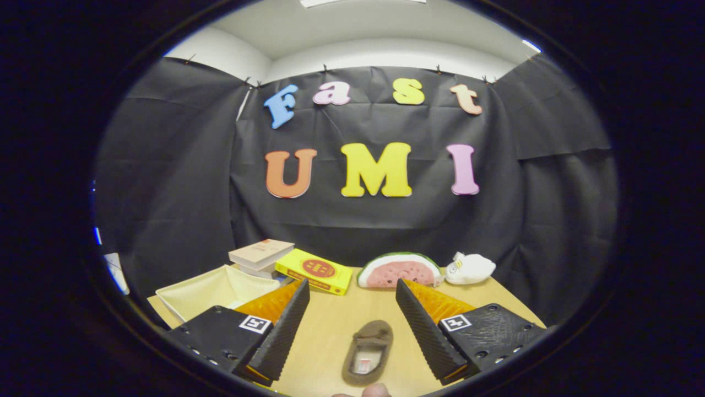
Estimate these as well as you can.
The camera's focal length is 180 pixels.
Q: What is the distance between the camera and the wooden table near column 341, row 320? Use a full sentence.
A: The camera is separated from the wooden table near column 341, row 320 by 37.3 centimeters.
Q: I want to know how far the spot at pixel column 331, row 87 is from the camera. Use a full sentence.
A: From where the picture was taken, the spot at pixel column 331, row 87 is about 91.9 centimeters away.
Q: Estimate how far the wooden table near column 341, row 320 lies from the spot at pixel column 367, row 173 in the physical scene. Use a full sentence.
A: The actual distance between the spot at pixel column 367, row 173 and the wooden table near column 341, row 320 is close to 75.8 centimeters.
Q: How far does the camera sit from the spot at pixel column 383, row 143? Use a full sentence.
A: The spot at pixel column 383, row 143 has a depth from the camera of 89.2 centimeters.
